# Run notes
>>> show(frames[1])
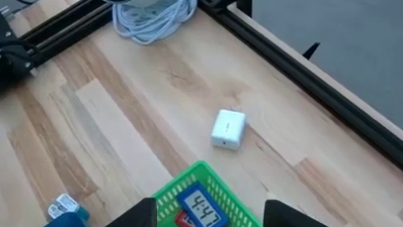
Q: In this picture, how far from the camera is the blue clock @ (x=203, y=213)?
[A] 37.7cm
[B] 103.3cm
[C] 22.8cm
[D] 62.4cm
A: A
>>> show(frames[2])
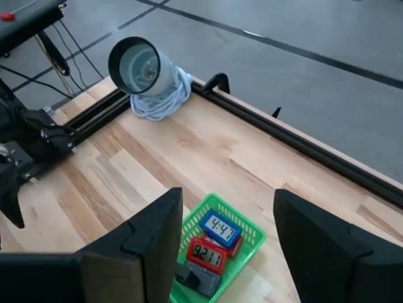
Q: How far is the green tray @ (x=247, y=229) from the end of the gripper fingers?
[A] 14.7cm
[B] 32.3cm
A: B
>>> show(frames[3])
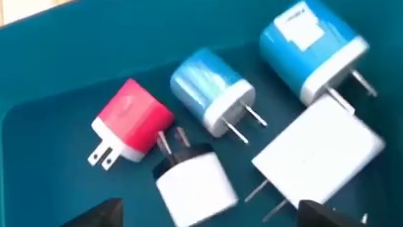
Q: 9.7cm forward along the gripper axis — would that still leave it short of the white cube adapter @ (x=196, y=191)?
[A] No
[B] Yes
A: A
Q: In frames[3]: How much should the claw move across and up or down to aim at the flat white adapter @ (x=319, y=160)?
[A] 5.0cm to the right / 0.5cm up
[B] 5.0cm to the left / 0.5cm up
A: A
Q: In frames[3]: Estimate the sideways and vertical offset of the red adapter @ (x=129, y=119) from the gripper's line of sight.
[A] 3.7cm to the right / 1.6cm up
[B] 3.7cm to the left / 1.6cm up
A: B
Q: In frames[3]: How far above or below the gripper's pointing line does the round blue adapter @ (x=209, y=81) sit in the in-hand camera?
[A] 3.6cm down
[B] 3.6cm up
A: B
